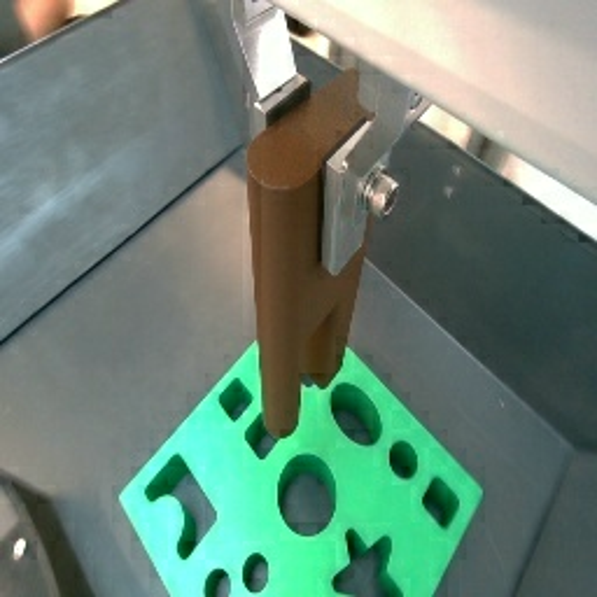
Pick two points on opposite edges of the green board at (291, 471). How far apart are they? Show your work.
Real size: about 29.0 cm
Edge pixels: (143, 471), (462, 471)
Size in pixels = 462 - 143 = 319 px
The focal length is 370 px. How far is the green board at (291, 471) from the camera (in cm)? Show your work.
Distance = focal length * real size / size in pixels = 370 * 29.0 / 319 = 33.6 cm
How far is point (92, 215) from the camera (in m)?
0.473
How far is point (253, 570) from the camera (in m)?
0.323
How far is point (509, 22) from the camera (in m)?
0.060
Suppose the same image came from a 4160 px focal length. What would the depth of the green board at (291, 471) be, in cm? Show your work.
Distance = focal length * real size / size in pixels = 4160 * 29.0 / 319 = 378.2 cm
